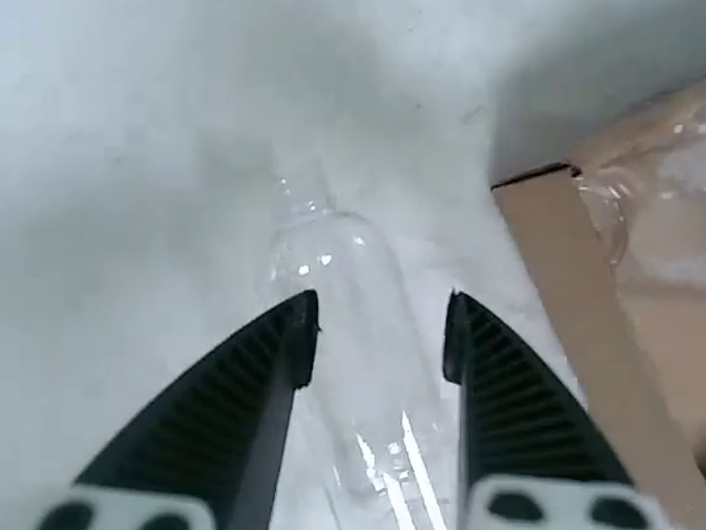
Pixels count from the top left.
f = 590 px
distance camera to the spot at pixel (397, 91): 20.8 cm.
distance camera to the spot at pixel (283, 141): 20.2 cm.
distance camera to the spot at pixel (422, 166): 20.8 cm.
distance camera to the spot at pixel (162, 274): 19.4 cm.
